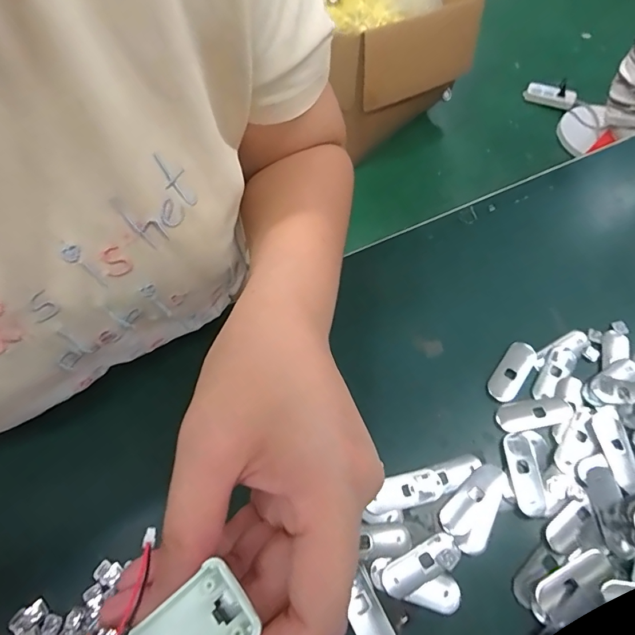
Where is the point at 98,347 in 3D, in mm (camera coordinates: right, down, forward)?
(-125, 17, 244)

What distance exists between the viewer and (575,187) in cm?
39.2

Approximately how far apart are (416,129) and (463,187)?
0.980ft

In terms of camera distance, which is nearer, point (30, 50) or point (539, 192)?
point (30, 50)

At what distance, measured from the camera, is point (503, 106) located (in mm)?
1478

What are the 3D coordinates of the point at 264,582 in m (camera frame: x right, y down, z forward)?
(-0.016, 0.081, 0.131)

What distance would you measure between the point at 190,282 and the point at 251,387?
0.120m

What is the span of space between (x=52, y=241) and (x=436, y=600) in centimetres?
27.2

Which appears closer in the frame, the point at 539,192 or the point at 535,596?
the point at 535,596

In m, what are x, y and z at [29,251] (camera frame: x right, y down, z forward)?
(-0.127, -0.029, 0.189)

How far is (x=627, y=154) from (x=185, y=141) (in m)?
0.429

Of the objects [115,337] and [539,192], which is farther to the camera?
[539,192]

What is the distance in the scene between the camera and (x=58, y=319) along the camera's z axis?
0.213 meters

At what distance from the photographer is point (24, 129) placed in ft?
0.529

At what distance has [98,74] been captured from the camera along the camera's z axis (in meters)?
0.164

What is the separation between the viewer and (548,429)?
0.943 ft

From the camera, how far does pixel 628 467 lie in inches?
10.52

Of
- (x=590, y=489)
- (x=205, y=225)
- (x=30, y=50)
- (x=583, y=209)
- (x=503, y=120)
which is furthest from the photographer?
(x=503, y=120)

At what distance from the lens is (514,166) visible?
1.332 meters

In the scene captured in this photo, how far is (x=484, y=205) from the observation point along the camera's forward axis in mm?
383

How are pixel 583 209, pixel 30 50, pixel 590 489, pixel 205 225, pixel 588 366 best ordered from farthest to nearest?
pixel 583 209 → pixel 588 366 → pixel 590 489 → pixel 205 225 → pixel 30 50

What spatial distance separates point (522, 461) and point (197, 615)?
0.227 m

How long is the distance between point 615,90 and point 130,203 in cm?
92.6
